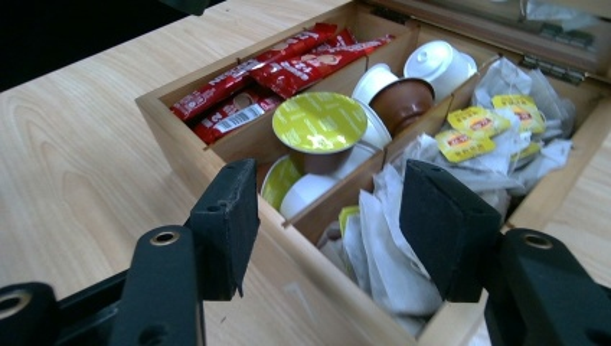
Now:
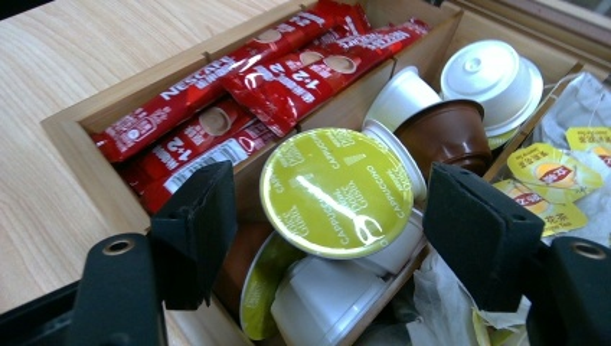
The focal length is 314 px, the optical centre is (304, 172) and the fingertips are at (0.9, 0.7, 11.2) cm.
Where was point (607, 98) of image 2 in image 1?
[520, 75]
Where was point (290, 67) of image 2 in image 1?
[294, 63]
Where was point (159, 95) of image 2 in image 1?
[208, 83]
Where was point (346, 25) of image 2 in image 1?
[338, 41]
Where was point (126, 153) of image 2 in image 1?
[188, 115]
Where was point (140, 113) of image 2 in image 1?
[196, 93]
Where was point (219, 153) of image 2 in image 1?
[247, 111]
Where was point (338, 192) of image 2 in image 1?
[320, 121]
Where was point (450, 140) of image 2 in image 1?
[403, 104]
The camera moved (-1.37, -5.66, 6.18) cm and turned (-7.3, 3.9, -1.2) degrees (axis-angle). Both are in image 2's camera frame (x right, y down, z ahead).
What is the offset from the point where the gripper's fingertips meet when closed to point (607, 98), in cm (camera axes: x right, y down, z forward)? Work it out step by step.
Match in image 1: (520, 75)
Lens distortion: small
With the camera's turn undone = (520, 75) rotated by (7.3, -3.9, 1.2) degrees = (501, 39)
Shift in x = 501 − 607 = -106 px
Pixels from centre = 501 − 304 = 197 px
Depth = (focal length × move right − pixels from centre × move ahead) / shift = (314 × (-1.37) − 197 × 6.18) / (-106) = (-430.18 − 1217.46) / (-106) = -1647.64 / (-106) = 15.5 cm
Right of the camera = (x − centre x) × depth / focal length = (607 − 304) × 15.5 / 314 = 15.0 cm
Down from the camera = (y − centre y) × depth / focal length = (98 − 172) × 15.5 / 314 = -3.7 cm
Offset = (right, down, depth) − fingertips = (15.0, -3.7, 15.5) − (0.9, 0.7, 11.2) = (14.1, -4.4, 4.3) cm
If I closed now, would that point be between the fingertips? no
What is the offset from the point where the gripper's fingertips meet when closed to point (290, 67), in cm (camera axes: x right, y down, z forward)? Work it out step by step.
Match in image 1: (294, 63)
Lens distortion: small
With the camera's turn undone = (294, 63) rotated by (7.3, -3.9, 1.2) degrees = (274, 15)
Shift in y = 15 − 67 = -52 px
Pixels from centre = 15 − 172 = -157 px
Depth = (focal length × move down − pixels from centre × move ahead) / shift = (314 × (-5.66) − (-157) × 6.18) / (-52) = (-1777.24 − (-970.26)) / (-52) = -806.98 / (-52) = 15.5 cm
Right of the camera = (x − centre x) × depth / focal length = (290 − 304) × 15.5 / 314 = -0.7 cm
Down from the camera = (y − centre y) × depth / focal length = (67 − 172) × 15.5 / 314 = -5.2 cm
Offset = (right, down, depth) − fingertips = (-0.7, -5.2, 15.5) − (0.9, 0.7, 11.2) = (-1.6, -5.9, 4.3) cm
If I closed now, would that point be between the fingertips? no
